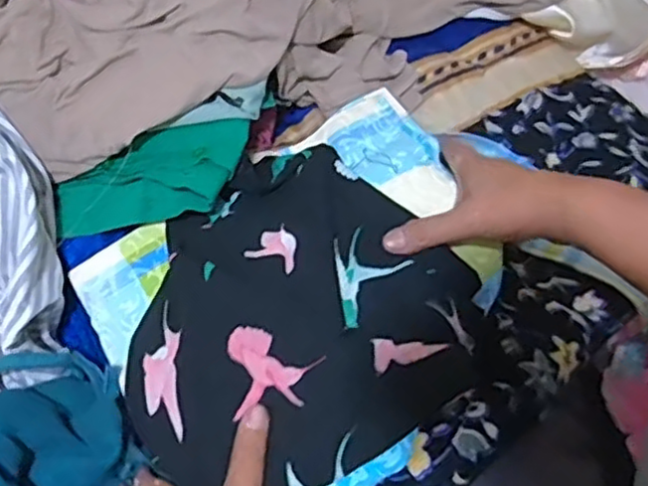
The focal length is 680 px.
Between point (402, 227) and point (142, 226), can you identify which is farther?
point (142, 226)

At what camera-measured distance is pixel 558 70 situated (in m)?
0.686

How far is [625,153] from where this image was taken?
631 mm

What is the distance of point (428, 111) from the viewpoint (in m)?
0.636

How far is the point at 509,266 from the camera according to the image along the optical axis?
0.579 metres

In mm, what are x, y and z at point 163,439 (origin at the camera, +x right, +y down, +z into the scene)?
(-108, 131, 456)

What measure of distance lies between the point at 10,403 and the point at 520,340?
0.368m

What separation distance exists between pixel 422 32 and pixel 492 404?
36.5 centimetres

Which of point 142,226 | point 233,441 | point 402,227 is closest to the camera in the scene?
point 233,441

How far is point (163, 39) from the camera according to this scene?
0.525m

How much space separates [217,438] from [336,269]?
138 mm

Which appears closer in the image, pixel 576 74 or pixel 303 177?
pixel 303 177

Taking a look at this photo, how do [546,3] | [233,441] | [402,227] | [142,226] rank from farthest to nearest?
[546,3] → [142,226] → [402,227] → [233,441]

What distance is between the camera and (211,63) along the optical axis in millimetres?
523

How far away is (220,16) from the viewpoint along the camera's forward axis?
50.9 centimetres

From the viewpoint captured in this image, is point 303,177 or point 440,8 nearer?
point 303,177

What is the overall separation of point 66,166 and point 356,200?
243 millimetres

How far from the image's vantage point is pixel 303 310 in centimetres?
45.8

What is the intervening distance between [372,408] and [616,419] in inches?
13.53

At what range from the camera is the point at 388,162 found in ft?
1.745

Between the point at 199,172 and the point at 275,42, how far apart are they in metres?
0.121

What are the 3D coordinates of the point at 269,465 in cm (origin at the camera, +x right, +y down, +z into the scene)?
(-3.4, 13.8, 43.1)

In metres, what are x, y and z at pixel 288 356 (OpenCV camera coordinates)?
(-0.023, 0.073, 0.447)
